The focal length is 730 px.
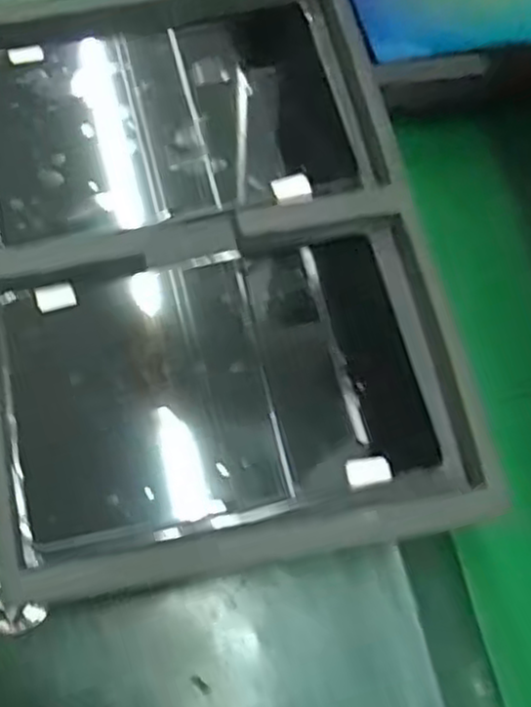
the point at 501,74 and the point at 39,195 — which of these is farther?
the point at 501,74

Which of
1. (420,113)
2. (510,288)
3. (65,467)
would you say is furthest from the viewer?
(510,288)

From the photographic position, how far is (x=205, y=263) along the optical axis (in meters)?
0.495

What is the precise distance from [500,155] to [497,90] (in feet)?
0.189

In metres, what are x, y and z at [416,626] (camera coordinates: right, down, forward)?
(0.100, 0.188, 0.516)

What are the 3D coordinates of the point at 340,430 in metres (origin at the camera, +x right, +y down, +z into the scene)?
(0.043, 0.049, 0.464)

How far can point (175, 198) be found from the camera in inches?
20.08

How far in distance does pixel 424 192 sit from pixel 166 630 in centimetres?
44.4

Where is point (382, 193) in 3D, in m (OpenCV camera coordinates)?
(0.074, -0.106, 0.511)

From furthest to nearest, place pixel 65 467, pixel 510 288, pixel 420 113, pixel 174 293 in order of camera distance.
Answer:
pixel 510 288 > pixel 420 113 > pixel 174 293 > pixel 65 467

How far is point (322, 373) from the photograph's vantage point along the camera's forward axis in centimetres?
47.8

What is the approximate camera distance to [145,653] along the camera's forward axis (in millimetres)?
491

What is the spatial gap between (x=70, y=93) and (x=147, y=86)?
57mm

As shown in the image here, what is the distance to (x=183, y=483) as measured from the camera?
1.449 feet

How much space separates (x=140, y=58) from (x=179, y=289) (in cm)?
19.3

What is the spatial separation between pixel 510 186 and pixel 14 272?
1.517ft

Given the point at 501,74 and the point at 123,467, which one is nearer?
the point at 123,467

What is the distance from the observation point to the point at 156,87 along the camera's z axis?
21.40 inches

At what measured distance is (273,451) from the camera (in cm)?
45.7

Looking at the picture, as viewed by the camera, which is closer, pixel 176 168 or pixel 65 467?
pixel 65 467

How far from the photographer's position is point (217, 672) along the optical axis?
1.614 feet

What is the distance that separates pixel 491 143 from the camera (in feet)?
2.255

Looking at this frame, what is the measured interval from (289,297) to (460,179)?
0.285 meters
